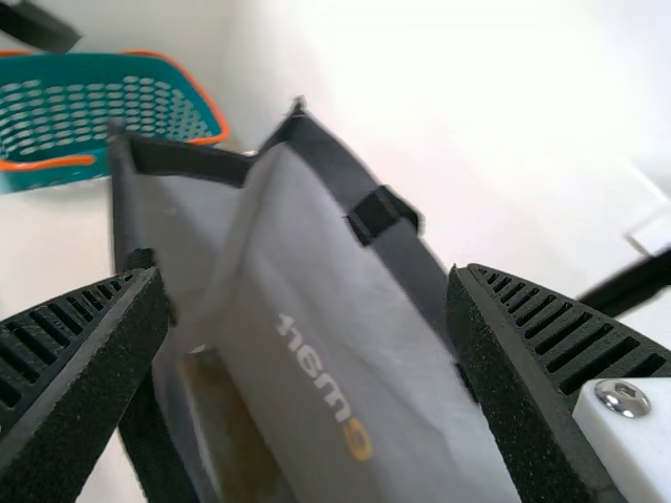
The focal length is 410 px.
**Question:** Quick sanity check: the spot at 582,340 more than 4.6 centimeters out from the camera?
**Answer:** Yep.

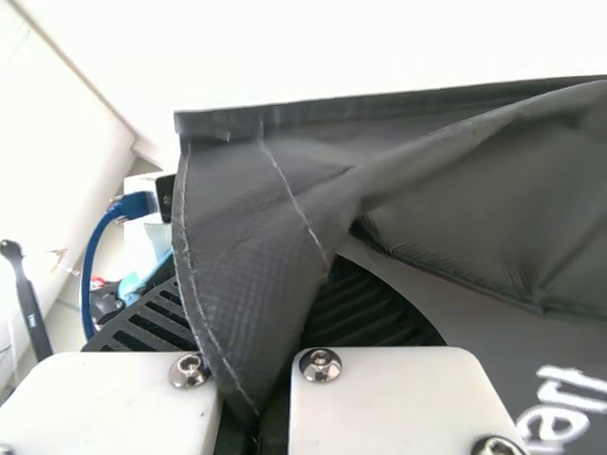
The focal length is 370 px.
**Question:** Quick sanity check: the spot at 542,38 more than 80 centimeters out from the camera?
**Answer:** Nope.

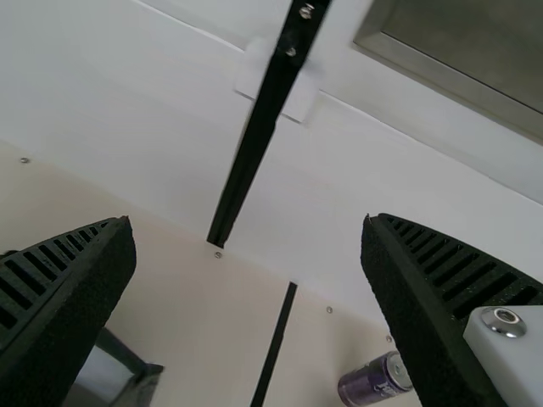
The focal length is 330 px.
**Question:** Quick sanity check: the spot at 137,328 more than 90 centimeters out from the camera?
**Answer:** Nope.

